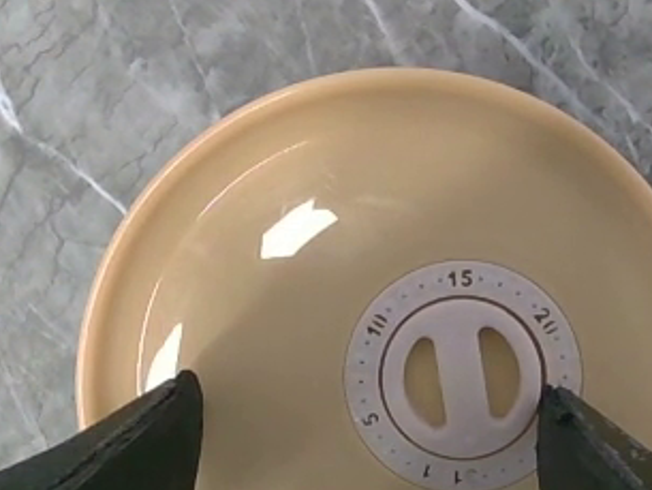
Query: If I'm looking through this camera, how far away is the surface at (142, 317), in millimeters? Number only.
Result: 154
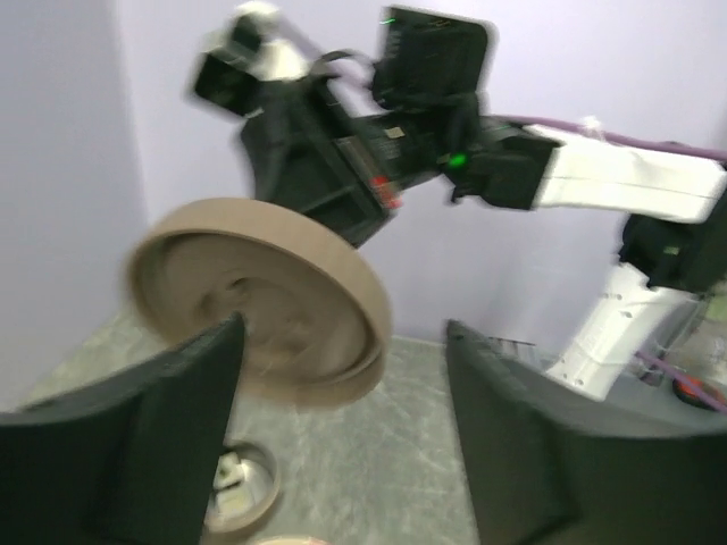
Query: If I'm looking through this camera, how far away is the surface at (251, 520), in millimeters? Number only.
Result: 512
